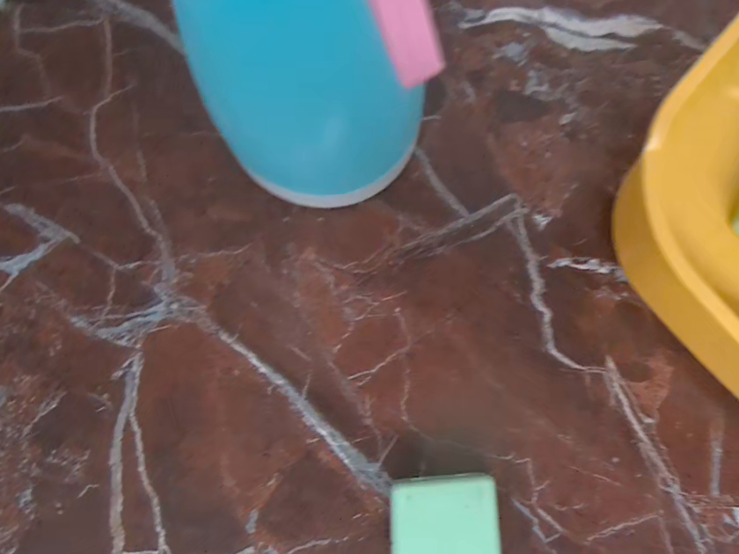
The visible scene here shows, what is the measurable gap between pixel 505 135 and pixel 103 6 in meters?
0.176

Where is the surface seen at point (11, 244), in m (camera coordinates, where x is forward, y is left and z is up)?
(0.266, 0.134, 0.010)

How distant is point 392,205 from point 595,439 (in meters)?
0.131

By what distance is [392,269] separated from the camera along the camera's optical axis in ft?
0.849

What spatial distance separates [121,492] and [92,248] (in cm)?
9.0

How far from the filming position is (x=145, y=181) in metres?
0.269

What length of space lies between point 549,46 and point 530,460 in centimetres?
18.0

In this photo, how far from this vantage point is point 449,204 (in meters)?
0.264

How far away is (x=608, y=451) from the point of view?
23.9 centimetres

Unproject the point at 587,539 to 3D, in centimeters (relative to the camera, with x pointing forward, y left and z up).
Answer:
(23.2, -9.3, -10.6)

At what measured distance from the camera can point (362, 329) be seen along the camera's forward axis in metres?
0.254

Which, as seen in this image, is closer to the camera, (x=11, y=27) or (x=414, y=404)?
(x=414, y=404)

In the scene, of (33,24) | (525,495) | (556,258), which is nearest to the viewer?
(525,495)

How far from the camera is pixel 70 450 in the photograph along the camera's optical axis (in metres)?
0.249

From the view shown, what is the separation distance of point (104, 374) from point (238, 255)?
6.6 centimetres

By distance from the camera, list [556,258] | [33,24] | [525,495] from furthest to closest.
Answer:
[33,24] > [556,258] > [525,495]

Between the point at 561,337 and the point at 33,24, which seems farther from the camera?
the point at 33,24

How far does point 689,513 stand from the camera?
0.232 meters

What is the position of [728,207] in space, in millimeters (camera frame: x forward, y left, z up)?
(255, -170, 31)

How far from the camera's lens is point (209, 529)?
240 millimetres

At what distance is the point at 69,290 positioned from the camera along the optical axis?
0.261 m

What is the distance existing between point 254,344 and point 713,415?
203 mm

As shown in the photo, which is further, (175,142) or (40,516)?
(175,142)
